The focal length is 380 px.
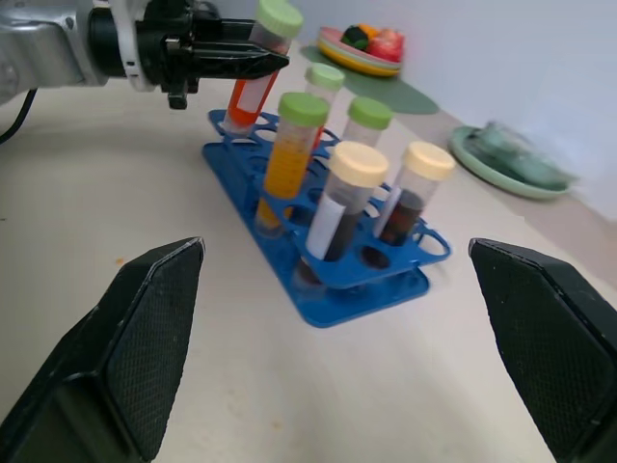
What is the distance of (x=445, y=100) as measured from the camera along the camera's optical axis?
0.772 m

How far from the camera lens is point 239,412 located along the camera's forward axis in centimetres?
20.5

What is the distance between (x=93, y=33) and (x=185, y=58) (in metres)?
0.065

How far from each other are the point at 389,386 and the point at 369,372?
15 millimetres

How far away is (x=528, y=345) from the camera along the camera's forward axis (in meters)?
0.076

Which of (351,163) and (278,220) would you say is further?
(278,220)

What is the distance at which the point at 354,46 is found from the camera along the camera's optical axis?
0.823 metres

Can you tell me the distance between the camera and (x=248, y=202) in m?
0.327

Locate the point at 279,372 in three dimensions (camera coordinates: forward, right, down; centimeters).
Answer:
(23.0, -1.5, 8.6)

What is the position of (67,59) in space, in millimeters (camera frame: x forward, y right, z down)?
(271, -171, -124)

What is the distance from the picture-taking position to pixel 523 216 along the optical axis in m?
0.513

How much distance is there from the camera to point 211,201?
1.124 ft

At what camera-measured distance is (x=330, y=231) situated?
254 millimetres

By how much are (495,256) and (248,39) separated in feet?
0.894

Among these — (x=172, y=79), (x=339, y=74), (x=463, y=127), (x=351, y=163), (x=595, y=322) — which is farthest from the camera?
(x=463, y=127)

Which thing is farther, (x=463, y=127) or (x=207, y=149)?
(x=463, y=127)

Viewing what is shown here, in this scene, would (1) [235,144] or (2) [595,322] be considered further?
(1) [235,144]

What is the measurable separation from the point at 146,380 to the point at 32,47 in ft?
0.947

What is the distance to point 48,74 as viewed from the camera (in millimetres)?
273

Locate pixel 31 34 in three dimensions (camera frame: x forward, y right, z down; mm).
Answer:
(250, -181, -131)

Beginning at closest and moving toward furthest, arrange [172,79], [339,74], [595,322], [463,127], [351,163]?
[595,322], [351,163], [172,79], [339,74], [463,127]

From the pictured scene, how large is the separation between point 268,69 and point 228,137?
0.077m
